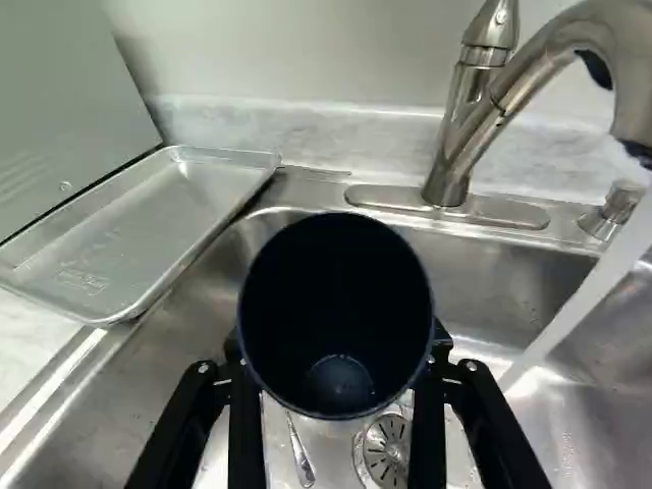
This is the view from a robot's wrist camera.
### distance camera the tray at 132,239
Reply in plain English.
About 30 centimeters.

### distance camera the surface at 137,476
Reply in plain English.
About 8 centimeters.

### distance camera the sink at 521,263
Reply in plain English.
About 30 centimeters.

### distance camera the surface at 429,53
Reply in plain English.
About 30 centimeters.

